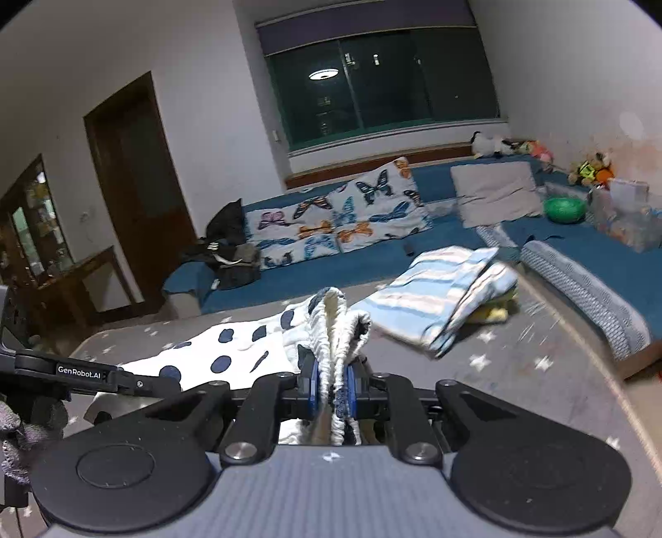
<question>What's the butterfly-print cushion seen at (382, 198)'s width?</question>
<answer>around 55.8 cm</answer>
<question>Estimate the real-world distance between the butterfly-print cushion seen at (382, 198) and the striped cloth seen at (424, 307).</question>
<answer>around 150.6 cm</answer>
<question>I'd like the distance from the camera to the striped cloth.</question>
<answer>around 42.2 cm</answer>
